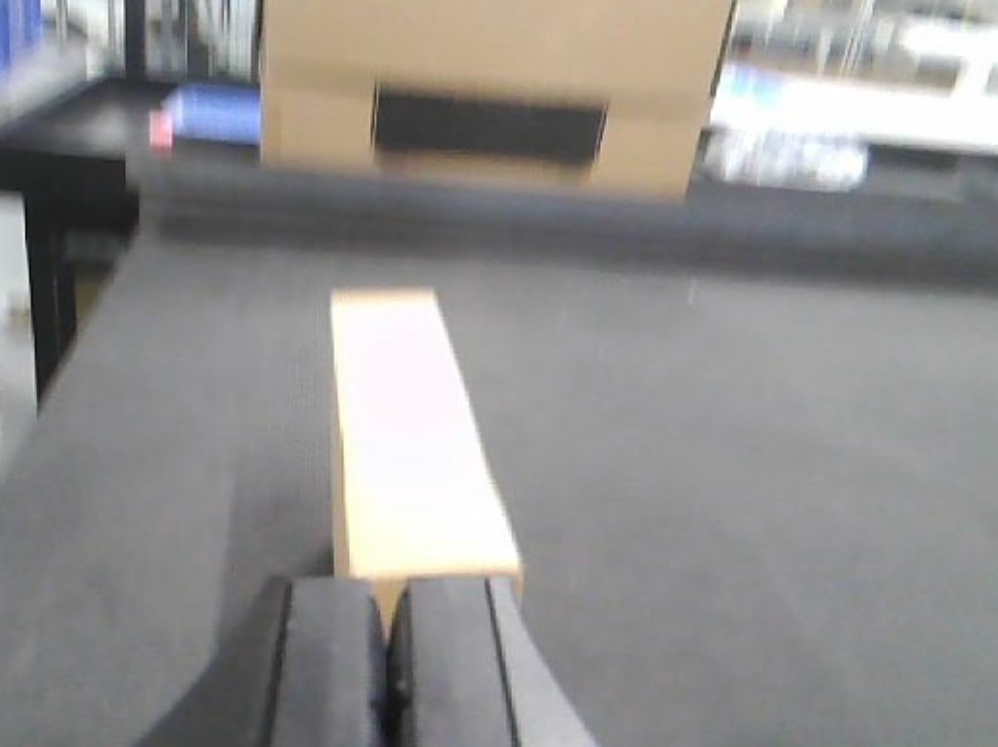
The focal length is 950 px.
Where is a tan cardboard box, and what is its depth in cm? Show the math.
Location: (616, 41)
Edge pixels: (265, 45), (711, 85)
Apparent size = √((711 - 265)² + (85 - 45)²) = 448 px
True size ≈ 45.5 cm
Distance from the camera = focal length · true size / apparent size = 950 · 45.5 / 448 = 96.5 cm
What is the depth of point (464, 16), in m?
0.929
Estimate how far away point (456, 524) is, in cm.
32.1
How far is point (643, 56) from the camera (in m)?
0.964
